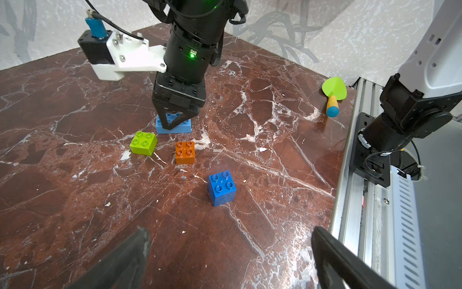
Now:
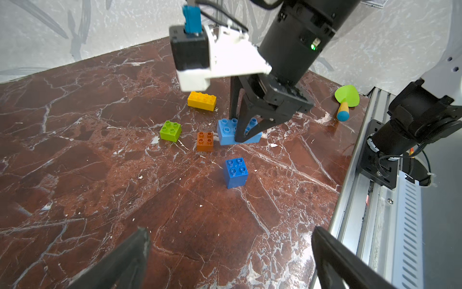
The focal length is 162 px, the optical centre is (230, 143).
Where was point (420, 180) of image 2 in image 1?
[411, 174]
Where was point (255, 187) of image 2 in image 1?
[245, 201]
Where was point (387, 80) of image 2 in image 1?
[372, 69]
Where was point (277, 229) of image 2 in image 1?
[272, 249]
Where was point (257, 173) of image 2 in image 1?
[246, 184]
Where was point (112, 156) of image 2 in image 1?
[71, 181]
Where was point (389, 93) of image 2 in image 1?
[374, 83]
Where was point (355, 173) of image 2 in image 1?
[348, 173]
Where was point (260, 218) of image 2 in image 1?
[253, 238]
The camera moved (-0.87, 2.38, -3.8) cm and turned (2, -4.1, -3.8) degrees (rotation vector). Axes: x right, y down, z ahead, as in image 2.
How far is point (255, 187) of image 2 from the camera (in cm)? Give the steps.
Match in image 1: (245, 201)
Lens distortion: small
Without the rotation = (245, 201) rotated by (-2, 4.1, 3.8) degrees = (253, 209)
Parallax in y = 209 - 187 = 22 px
Pixels from centre = 209 - 143 = 66 px
Depth = (focal length * move down - pixels from centre * move ahead) / parallax = (162 * 2.38 - 66 * (-3.8)) / 22 = (385.56 - (-250.8)) / 22 = 636.36 / 22 = 28.9 cm
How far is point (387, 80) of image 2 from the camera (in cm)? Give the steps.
Match in image 1: (372, 69)
Lens distortion: small, but non-square pixels can throw off triangulation
Estimated depth ≈ 54.9 cm
